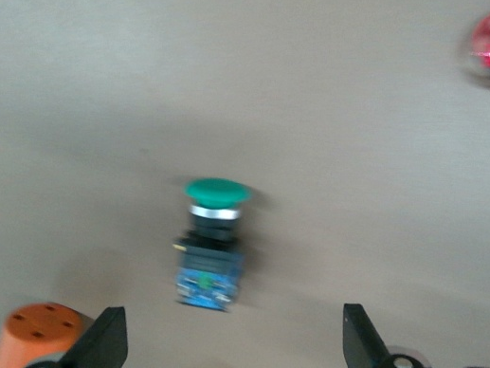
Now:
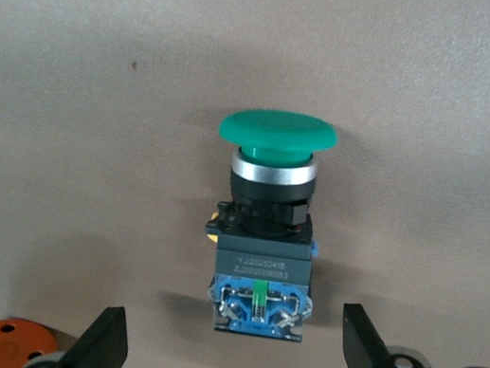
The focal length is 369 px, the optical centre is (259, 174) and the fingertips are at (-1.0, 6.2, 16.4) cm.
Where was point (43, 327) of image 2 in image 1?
[71, 310]
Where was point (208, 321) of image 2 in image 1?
[173, 296]
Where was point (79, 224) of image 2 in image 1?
[98, 241]
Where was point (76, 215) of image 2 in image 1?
[97, 236]
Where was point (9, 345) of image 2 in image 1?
[52, 316]
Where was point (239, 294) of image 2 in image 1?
[192, 281]
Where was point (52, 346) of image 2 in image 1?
[77, 321]
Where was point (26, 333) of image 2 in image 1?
[61, 312]
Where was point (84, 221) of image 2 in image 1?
[101, 240]
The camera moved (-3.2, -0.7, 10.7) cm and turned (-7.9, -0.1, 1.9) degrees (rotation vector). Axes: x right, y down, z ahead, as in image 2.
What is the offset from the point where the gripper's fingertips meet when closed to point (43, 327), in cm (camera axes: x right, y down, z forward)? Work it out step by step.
Match in image 1: (71, 310)
Lens distortion: small
With the camera's turn undone = (71, 310) rotated by (7.9, 0.1, -1.9) degrees = (83, 260)
Disparity in y = 260 - 327 = -67 px
Pixels from centre = 260 - 174 = 86 px
Depth = (focal length * move down - pixels from centre * move ahead) / disparity = (369 * (-0.7) - 86 * 10.7) / (-67) = (-258.3 - 920.2) / (-67) = -1178.5 / (-67) = 17.6 cm
Right of the camera: about -10.5 cm
Down from the camera: about 7.4 cm
Offset = (right, down, depth) - fingertips = (-10.5, 7.4, 17.6) - (-1.0, 6.2, 16.4) = (-9.5, 1.2, 1.2) cm
Between the fingers? no
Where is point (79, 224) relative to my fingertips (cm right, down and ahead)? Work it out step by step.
Match in image 1: (98, 241)
Lens distortion: small
With the camera's turn undone = (98, 241) rotated by (7.9, 0.1, -1.9) degrees = (103, 195)
Disparity in y = 195 - 224 = -29 px
Pixels from centre = 195 - 174 = 21 px
Depth = (focal length * move down - pixels from centre * move ahead) / disparity = (369 * (-0.7) - 21 * 10.7) / (-29) = (-258.3 - 224.7) / (-29) = -483 / (-29) = 16.7 cm
Right of the camera: about -8.3 cm
Down from the camera: about 2.3 cm
Offset = (right, down, depth) - fingertips = (-8.3, 2.3, 16.7) - (-1.0, 6.2, 16.4) = (-7.3, -3.9, 0.3) cm
Between the fingers? no
